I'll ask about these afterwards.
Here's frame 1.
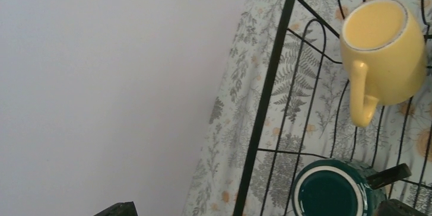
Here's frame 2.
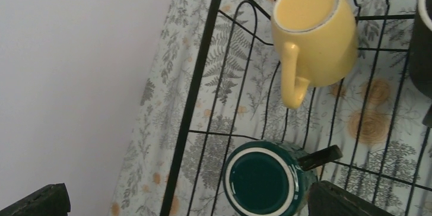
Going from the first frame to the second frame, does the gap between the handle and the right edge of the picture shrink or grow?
grow

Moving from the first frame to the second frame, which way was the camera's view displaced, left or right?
right

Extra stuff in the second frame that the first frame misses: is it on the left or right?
right

